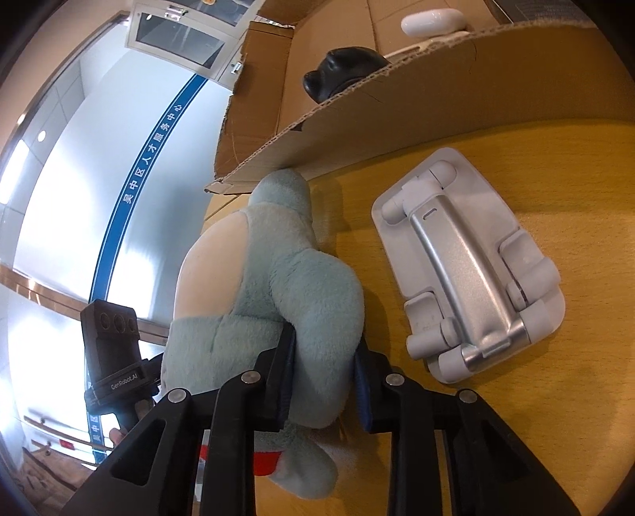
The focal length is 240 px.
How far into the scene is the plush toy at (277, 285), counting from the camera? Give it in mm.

About 121 millimeters.

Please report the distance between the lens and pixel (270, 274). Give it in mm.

124 millimeters, roughly.

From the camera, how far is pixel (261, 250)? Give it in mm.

Looks like 125 millimeters.

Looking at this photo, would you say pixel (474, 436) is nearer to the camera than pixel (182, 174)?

Yes.

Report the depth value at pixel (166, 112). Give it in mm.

About 1015 millimeters.

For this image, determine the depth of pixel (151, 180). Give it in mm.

That's 1042 millimeters.

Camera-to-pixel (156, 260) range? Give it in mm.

The camera is 1124 millimeters from pixel (156, 260).

